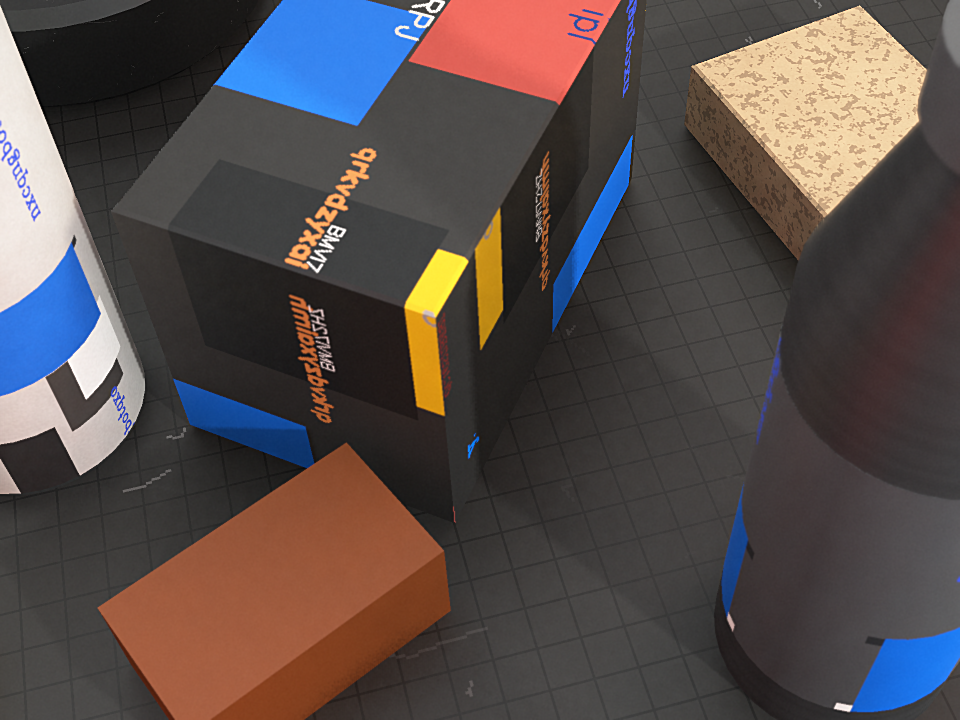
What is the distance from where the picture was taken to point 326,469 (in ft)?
0.91

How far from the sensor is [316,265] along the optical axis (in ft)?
0.81

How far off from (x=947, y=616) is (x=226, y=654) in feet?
0.43

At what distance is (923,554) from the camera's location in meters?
0.20

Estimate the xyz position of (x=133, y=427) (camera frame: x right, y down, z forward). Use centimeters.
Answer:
(-8.2, 1.6, 31.4)

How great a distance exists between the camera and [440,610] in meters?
0.28

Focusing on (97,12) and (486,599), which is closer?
(486,599)

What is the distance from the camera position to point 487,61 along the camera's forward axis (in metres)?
0.28

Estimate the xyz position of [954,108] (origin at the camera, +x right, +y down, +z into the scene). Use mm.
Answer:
(56, -30, 157)

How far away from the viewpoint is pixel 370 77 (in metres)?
0.28

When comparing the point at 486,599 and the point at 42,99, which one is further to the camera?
the point at 42,99

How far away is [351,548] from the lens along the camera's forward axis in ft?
0.88

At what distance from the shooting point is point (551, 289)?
12.44 inches

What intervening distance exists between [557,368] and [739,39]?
135 millimetres

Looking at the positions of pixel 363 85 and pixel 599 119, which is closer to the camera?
pixel 363 85

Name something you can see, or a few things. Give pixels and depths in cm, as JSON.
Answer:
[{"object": "block", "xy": [284, 599], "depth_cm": 26.1}]

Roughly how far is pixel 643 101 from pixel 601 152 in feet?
0.23

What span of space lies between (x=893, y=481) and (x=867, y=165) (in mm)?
158
